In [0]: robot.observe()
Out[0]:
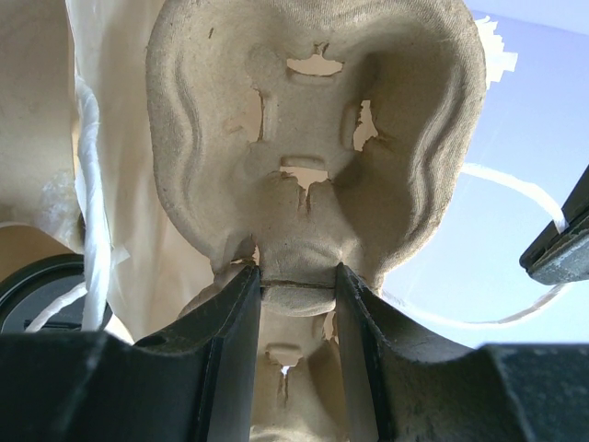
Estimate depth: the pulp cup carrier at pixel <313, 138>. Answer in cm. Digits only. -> 15.1
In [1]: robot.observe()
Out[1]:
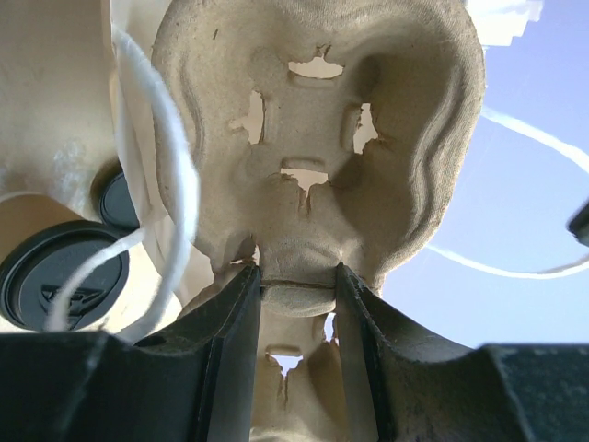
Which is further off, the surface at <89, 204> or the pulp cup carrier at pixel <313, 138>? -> surface at <89, 204>
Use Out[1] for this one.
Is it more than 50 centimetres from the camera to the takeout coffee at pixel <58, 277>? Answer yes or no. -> No
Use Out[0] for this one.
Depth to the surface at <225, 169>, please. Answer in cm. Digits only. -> 14.0
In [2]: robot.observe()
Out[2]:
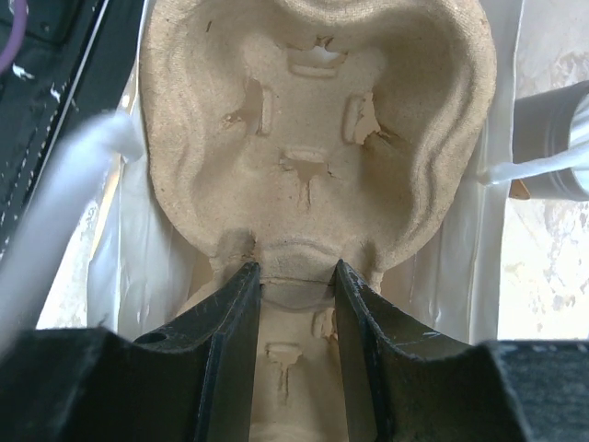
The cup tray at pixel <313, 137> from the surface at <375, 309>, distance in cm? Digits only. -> 7.5
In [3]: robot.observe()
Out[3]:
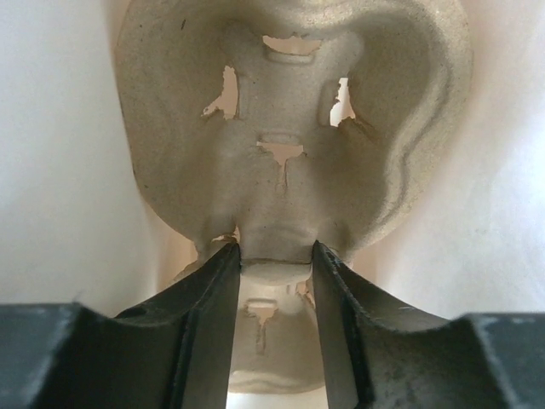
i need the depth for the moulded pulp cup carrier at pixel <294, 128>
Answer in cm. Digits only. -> 14.4
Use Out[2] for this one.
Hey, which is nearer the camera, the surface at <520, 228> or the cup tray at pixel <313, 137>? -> cup tray at pixel <313, 137>
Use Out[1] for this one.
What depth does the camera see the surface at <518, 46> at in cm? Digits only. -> 62.2
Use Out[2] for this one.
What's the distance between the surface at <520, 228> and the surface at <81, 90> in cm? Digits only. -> 53.4
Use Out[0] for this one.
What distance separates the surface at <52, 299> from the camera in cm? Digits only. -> 24.9
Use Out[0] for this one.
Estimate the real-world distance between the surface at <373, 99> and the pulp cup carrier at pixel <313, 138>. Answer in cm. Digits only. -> 2.8
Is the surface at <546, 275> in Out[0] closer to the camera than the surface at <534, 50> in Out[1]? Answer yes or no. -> Yes
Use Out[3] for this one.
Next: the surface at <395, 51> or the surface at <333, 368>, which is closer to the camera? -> surface at <333, 368>
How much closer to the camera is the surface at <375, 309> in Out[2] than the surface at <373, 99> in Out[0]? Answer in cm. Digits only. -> 5.0
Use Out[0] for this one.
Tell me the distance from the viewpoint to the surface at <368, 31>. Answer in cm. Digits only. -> 11.4
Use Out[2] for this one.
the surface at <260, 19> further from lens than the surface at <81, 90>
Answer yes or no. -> No
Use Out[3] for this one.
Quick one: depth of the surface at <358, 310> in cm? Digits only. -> 7.4
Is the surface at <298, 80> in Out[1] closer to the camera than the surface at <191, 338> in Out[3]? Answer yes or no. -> No
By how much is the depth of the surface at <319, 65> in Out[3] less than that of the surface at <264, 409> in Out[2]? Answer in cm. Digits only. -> 3.0
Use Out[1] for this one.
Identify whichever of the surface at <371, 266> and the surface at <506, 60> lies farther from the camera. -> surface at <506, 60>
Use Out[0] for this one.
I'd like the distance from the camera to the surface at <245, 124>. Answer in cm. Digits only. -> 14.2
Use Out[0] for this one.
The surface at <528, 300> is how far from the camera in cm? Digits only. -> 60.0
